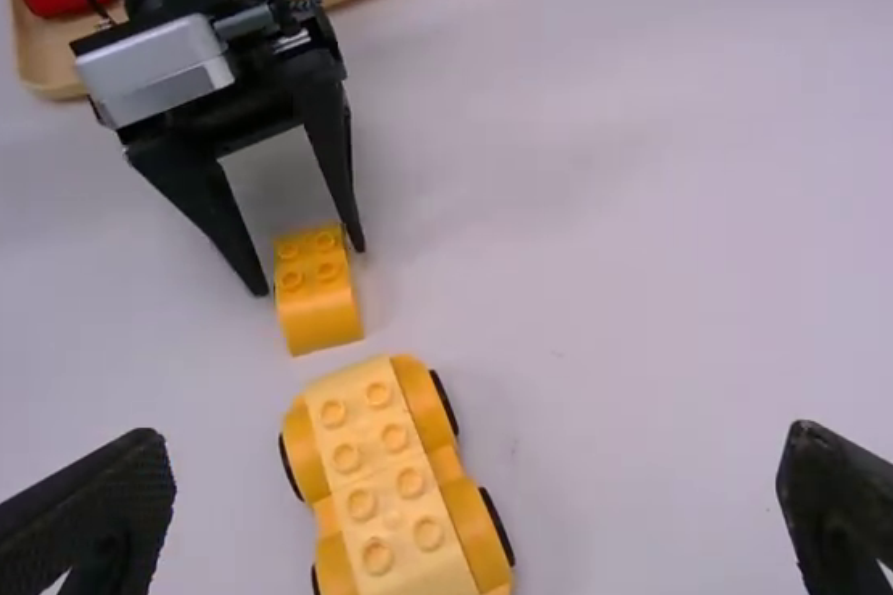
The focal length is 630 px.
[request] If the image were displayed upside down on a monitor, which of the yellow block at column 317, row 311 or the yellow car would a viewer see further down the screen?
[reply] the yellow block
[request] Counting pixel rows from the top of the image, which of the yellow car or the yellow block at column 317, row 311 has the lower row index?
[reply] the yellow block
